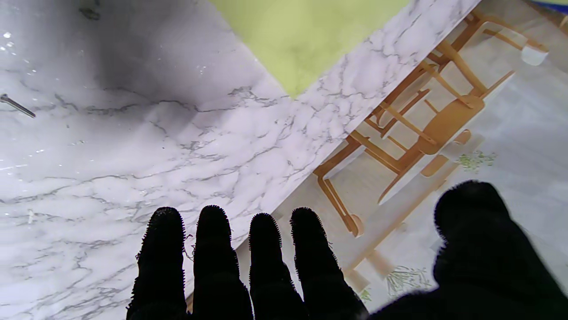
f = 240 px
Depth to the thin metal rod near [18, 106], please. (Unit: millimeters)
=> 122 mm
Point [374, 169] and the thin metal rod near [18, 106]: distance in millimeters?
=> 571 mm
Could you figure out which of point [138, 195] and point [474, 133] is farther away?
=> point [474, 133]
